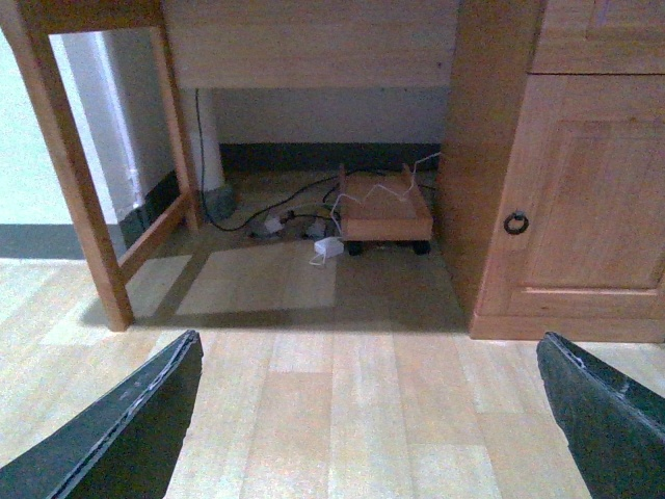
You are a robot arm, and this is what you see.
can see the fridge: NO
